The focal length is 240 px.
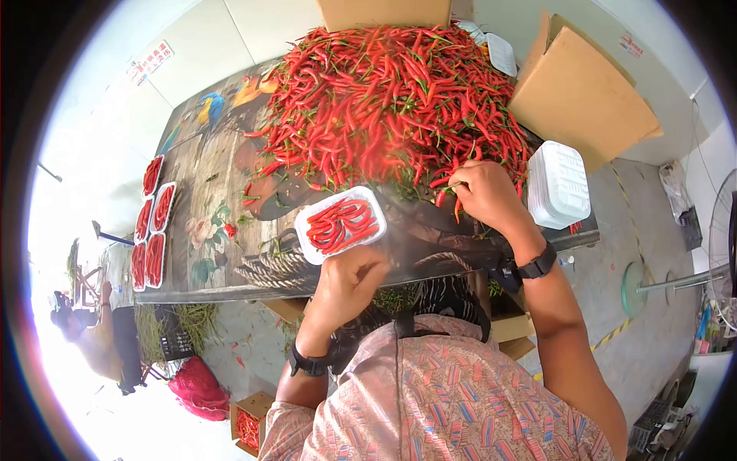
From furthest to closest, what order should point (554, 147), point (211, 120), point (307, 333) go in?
point (211, 120) > point (554, 147) > point (307, 333)

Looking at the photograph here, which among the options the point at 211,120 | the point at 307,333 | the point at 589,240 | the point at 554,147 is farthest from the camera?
the point at 211,120

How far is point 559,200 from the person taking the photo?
0.970 ft

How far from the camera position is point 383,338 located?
1.286 feet

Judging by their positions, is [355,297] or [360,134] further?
[360,134]

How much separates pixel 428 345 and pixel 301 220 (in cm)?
27.0

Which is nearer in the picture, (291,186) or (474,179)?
(474,179)

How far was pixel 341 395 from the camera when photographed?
224mm

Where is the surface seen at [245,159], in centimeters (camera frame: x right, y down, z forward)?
(-30.6, -17.8, 41.0)

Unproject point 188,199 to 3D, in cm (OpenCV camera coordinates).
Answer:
(-46.9, -10.4, 39.4)

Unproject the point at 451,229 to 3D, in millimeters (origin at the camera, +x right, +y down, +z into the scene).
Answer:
(100, -23, 374)

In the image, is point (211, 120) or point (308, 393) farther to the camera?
point (211, 120)

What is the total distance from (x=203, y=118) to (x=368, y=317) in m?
0.72

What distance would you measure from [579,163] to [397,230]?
0.35m

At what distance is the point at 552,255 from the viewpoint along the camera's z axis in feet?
0.84

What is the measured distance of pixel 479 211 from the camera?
282 mm

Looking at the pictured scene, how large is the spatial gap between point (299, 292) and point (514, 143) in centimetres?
48.4

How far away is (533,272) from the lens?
261 millimetres

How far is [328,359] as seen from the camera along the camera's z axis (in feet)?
0.99

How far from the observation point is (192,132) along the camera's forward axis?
0.44m

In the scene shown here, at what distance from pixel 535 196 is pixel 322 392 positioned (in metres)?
0.47

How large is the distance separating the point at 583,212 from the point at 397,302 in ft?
2.86

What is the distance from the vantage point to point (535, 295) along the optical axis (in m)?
0.27
